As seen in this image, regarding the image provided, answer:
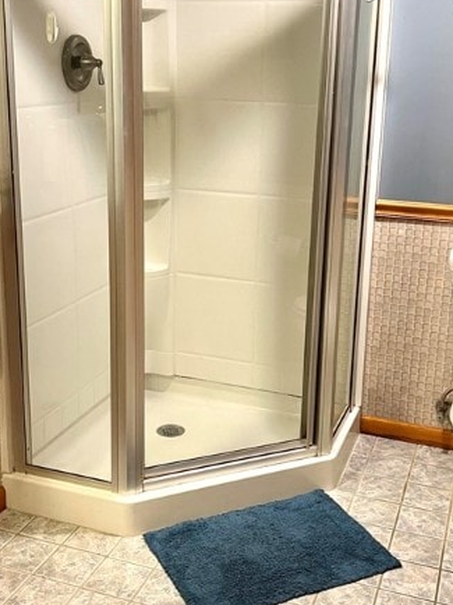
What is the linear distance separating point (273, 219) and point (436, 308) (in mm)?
667

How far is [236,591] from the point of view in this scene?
7.10 ft

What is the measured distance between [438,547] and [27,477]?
4.17ft

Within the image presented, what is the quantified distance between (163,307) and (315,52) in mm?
1112

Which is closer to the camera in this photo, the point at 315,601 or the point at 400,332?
the point at 315,601

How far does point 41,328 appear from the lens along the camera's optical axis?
8.04ft

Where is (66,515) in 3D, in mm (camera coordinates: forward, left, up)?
(2430, 494, -652)

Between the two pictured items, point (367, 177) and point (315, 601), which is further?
point (367, 177)

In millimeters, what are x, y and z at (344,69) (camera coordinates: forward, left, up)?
(2260, -343, 677)

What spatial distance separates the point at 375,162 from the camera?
276cm

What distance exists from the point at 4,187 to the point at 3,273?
0.25 metres

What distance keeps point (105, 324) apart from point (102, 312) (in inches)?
1.3

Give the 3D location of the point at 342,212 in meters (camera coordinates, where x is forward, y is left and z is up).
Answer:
(2.42, -0.36, 0.28)

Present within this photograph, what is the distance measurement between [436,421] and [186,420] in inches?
37.2

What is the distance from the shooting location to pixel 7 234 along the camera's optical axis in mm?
2258

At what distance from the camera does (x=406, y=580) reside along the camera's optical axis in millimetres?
2250

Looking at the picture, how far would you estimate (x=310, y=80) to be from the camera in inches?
99.0

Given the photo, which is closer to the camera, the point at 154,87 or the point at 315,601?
the point at 315,601

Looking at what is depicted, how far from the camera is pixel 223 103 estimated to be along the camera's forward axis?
282 centimetres

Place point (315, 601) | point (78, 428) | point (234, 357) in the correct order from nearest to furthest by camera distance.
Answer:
1. point (315, 601)
2. point (78, 428)
3. point (234, 357)

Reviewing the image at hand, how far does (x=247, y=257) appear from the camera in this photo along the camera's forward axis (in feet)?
9.67

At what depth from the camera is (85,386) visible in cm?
253

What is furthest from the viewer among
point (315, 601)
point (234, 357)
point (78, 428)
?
point (234, 357)
